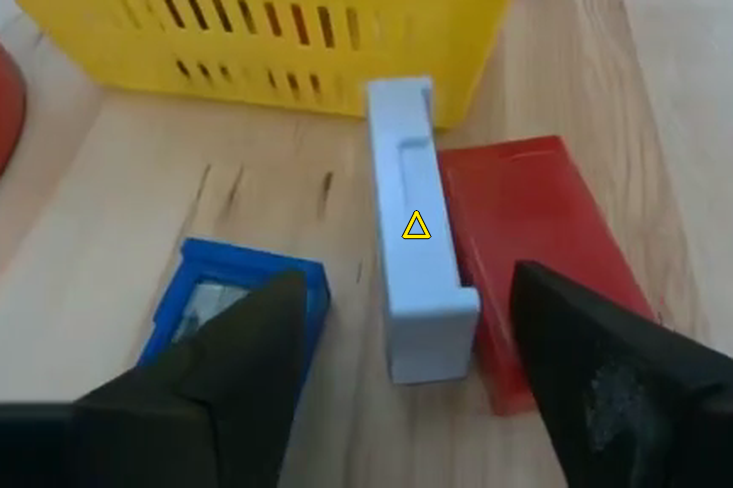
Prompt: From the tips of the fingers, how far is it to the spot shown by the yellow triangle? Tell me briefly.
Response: My estimate: 13 mm.

